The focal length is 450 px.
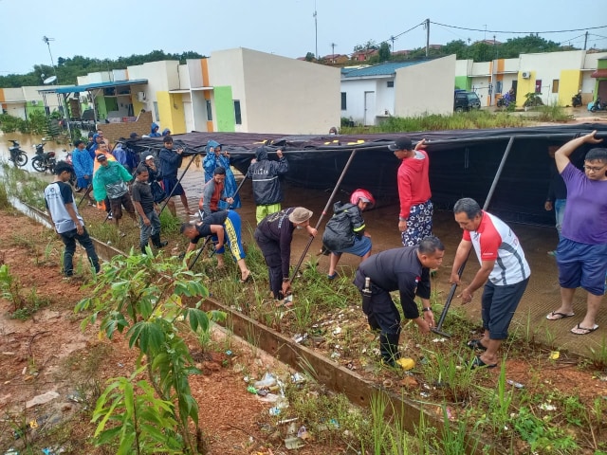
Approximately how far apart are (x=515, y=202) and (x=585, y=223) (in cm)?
355

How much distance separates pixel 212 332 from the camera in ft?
16.4

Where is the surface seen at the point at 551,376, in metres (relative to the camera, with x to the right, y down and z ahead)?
(1.86, 1.12, 3.37)

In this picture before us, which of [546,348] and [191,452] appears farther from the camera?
[546,348]

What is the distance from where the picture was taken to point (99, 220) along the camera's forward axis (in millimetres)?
9039

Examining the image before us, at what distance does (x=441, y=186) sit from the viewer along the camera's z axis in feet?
25.8

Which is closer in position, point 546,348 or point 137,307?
point 137,307

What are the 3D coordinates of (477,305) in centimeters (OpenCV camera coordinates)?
(177, 80, 455)

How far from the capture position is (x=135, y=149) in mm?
10047

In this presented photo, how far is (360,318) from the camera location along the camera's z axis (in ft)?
15.0

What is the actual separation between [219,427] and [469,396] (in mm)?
1853

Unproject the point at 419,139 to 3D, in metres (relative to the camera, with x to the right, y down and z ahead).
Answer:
(1.49, -1.12, 5.73)

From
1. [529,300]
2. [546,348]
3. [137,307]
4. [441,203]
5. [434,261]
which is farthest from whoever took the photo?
[441,203]

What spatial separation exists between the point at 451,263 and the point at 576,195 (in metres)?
2.21

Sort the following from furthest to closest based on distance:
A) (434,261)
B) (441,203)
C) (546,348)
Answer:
(441,203) → (546,348) → (434,261)

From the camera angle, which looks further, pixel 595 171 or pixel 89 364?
pixel 89 364

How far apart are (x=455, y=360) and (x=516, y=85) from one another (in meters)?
36.1

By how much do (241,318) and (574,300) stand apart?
132 inches

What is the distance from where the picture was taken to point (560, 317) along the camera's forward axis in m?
4.05

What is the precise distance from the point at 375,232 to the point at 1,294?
5.31 m

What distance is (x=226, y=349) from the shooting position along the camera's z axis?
14.5 ft

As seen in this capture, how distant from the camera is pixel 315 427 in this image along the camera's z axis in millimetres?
3289

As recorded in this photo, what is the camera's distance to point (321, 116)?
735 inches
